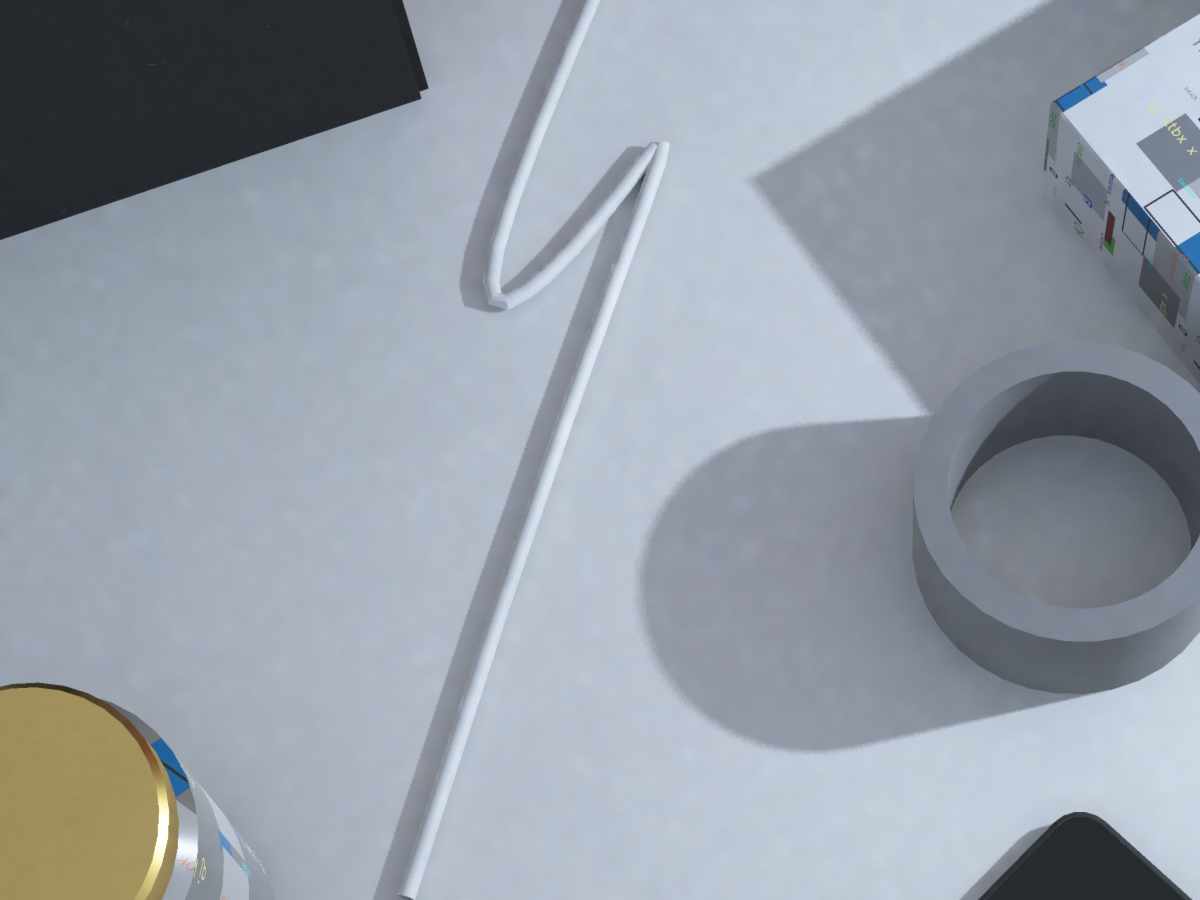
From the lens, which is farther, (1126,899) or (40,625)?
(40,625)

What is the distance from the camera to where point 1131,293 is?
876 mm

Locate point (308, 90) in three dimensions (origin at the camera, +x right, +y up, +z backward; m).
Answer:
(-0.097, 0.120, -0.910)

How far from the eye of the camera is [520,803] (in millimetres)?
833

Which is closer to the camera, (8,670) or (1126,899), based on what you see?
(1126,899)

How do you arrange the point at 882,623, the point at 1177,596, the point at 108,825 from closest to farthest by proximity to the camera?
the point at 108,825, the point at 1177,596, the point at 882,623

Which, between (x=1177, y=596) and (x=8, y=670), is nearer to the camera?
(x=1177, y=596)

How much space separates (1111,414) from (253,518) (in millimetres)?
275

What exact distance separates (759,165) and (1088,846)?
10.07 inches

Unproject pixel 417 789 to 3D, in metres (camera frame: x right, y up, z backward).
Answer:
(-0.056, -0.104, -0.838)

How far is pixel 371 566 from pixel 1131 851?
0.828ft

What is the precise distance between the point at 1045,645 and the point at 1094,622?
16mm

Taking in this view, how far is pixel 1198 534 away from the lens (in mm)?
823

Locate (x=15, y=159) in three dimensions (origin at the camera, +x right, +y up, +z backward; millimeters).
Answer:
(-191, 95, -891)

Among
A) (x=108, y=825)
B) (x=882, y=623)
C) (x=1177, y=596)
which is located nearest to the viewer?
(x=108, y=825)

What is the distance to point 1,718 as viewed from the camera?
2.367ft

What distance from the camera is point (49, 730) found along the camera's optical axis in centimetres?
71.9

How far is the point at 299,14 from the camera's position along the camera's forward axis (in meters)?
0.871

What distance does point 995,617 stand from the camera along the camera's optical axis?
0.791 m

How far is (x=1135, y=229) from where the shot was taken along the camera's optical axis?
0.842 m

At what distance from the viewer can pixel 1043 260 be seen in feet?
2.916

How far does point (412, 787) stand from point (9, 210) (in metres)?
0.245

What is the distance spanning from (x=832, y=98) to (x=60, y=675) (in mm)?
319
